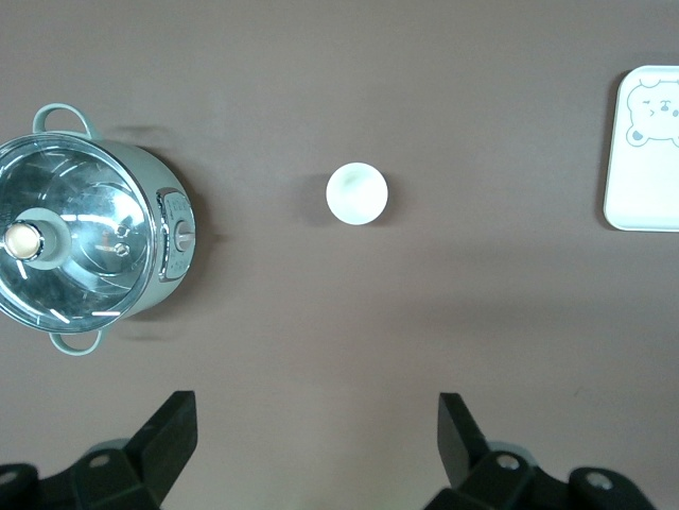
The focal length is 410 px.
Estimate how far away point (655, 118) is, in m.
0.563
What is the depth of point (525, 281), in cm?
60.7
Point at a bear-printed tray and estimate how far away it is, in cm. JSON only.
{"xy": [642, 185], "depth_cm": 57.3}
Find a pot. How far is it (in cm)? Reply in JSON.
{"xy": [98, 243], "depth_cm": 55.3}
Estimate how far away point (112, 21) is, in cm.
58.1
